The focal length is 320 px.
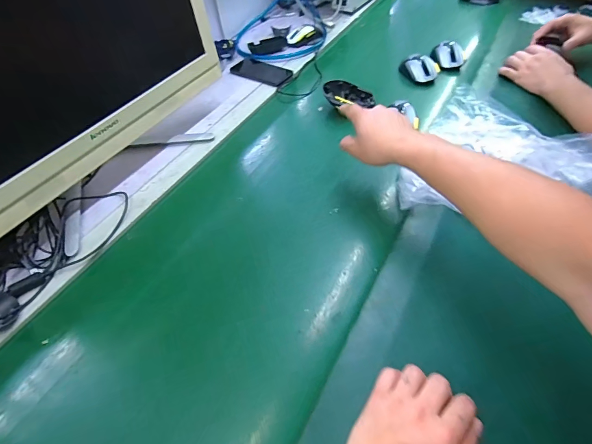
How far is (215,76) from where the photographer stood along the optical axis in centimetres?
67.0

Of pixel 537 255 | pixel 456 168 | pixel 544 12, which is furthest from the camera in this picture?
pixel 544 12

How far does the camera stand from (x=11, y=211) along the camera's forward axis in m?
0.471

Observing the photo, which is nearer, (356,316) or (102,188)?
(356,316)

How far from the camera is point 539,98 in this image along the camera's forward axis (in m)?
0.683

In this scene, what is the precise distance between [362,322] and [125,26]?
73.9 cm

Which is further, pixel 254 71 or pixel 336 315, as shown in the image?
pixel 254 71

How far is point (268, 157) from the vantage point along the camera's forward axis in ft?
2.043

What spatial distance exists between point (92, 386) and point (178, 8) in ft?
2.564

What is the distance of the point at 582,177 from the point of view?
0.484 metres

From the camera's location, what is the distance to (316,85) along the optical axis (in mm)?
760

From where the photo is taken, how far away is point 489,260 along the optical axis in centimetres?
40.0

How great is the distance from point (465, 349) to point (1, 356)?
60.7 centimetres

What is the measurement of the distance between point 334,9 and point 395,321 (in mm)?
922

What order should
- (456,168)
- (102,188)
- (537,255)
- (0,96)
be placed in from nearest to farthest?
(537,255) → (456,168) → (0,96) → (102,188)

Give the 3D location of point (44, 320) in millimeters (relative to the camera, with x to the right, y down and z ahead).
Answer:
(-365, 143, 462)

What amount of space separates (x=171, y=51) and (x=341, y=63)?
0.518 m

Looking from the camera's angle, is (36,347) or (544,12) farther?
(544,12)

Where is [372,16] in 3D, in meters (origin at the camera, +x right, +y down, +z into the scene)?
(0.249, -0.667, 1.032)

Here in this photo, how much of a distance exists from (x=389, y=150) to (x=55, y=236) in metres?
0.542

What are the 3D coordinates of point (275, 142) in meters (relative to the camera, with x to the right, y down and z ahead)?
(-0.043, -0.161, 0.646)

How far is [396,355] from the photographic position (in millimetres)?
396

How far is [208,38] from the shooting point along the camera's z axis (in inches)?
24.03
